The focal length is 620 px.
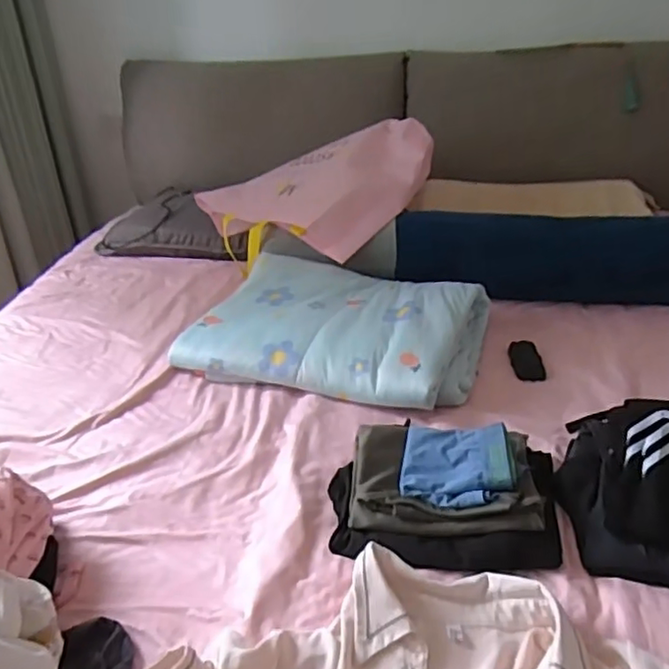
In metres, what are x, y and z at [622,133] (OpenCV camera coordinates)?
(0.800, -0.557, 1.718)

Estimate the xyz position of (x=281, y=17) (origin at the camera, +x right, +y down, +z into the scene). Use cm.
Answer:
(-17.9, -106.5, 207.9)

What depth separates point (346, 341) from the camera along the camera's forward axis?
42.29 inches

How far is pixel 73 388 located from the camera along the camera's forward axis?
1.15 meters

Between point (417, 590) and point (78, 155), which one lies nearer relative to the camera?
point (417, 590)

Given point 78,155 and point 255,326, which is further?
point 78,155

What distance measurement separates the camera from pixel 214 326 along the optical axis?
3.854ft

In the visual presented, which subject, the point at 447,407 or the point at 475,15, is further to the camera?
the point at 475,15

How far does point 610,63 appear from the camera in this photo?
65.79 inches

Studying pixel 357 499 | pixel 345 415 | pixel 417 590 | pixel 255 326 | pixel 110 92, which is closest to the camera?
pixel 417 590

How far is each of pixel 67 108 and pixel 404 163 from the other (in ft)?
4.32

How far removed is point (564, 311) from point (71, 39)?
1.76m

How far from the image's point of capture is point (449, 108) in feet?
6.01

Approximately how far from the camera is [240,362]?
109.8cm

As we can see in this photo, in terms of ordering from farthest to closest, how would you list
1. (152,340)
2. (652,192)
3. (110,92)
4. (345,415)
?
(110,92), (652,192), (152,340), (345,415)

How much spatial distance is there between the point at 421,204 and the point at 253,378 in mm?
832

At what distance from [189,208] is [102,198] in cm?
84.2

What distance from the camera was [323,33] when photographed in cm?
210.2

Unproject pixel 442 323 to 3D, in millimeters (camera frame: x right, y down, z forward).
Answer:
(184, -19, 1055)

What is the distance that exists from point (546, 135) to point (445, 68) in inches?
13.85

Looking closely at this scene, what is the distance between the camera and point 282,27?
6.914 ft

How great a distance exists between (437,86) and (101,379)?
1.27m

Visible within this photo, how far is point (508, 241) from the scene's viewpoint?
1.35 meters
